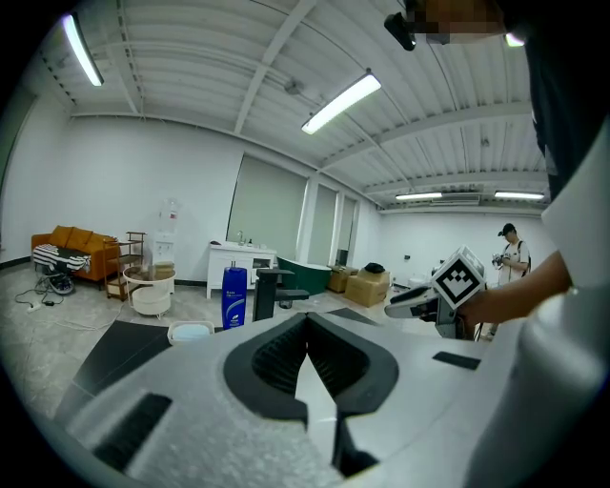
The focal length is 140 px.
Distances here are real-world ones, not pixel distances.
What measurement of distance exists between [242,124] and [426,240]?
538.9cm

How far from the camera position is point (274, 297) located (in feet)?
1.13

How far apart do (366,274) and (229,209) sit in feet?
9.98

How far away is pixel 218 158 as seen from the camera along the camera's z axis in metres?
2.19

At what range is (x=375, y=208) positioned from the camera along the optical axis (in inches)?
189.17

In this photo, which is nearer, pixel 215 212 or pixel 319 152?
pixel 215 212

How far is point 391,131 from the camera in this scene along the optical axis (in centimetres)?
170.4

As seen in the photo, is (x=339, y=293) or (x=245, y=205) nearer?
(x=245, y=205)

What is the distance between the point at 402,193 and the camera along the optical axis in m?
3.61

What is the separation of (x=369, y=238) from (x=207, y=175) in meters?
4.84

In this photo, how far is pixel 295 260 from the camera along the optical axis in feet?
10.96

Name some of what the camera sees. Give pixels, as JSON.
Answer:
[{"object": "person", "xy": [511, 253]}]

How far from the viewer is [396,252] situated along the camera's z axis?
14.342ft

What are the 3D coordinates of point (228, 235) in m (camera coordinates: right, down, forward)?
(-1.424, -0.129, 2.477)

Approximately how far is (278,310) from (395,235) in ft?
14.57

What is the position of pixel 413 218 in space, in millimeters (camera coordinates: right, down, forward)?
(3511, -787, 4010)

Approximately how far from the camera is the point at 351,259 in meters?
4.41
